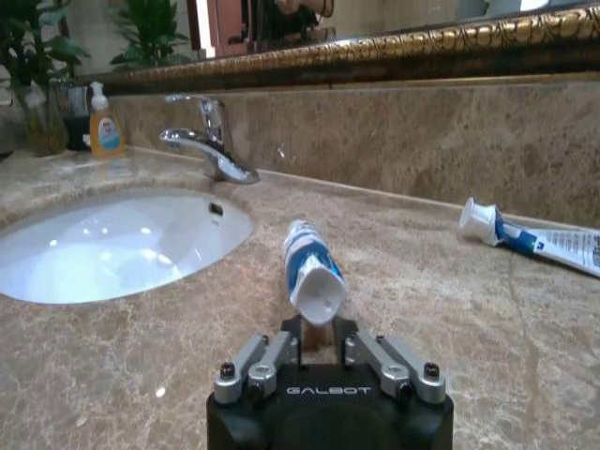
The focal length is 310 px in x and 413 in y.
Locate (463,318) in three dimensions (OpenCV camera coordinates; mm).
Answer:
(125, 50, 233)

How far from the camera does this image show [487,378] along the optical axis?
0.187m

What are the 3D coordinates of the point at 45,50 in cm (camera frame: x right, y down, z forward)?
(-79.2, -42.0, 94.1)

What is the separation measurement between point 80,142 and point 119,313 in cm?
95.3

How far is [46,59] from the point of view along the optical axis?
3.105ft

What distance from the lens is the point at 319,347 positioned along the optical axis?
23.7cm

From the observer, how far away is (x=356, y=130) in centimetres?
49.1

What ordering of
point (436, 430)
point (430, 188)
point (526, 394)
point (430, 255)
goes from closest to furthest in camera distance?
point (436, 430), point (526, 394), point (430, 255), point (430, 188)

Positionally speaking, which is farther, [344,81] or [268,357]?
[344,81]

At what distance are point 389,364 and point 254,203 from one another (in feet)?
1.249

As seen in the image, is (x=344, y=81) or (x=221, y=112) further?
(x=221, y=112)

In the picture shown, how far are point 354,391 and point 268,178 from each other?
497 millimetres

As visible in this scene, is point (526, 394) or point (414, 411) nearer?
point (414, 411)

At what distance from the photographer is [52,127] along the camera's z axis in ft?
3.194

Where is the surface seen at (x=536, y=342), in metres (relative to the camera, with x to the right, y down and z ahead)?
(0.163, 0.058, 0.209)

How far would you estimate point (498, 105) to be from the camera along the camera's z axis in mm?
369

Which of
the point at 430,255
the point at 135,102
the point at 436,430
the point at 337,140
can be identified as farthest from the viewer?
the point at 135,102

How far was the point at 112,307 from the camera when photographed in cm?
26.9

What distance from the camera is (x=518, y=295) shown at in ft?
0.825

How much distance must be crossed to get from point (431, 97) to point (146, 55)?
1102 mm

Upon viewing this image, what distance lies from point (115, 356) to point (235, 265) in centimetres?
13.0

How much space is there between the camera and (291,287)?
21.7cm

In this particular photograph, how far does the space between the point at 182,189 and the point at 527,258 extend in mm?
573
